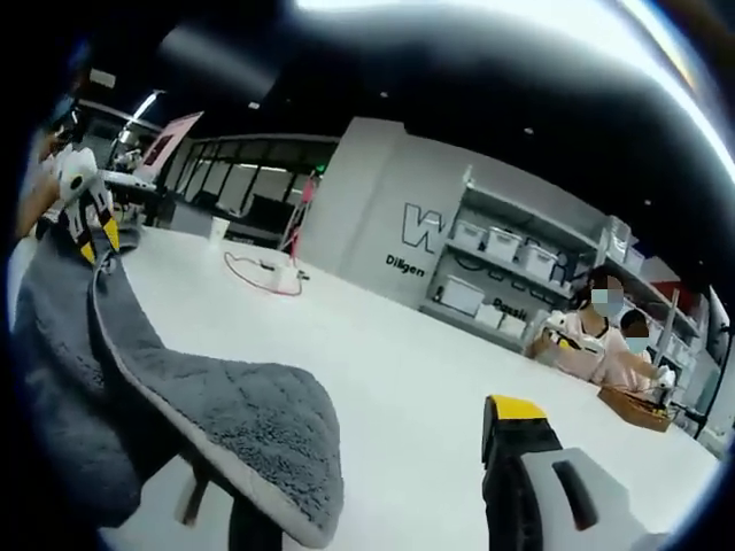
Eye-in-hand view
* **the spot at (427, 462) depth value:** 7 inches.
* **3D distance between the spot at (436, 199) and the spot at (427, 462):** 108 inches.
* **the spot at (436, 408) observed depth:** 11 inches.
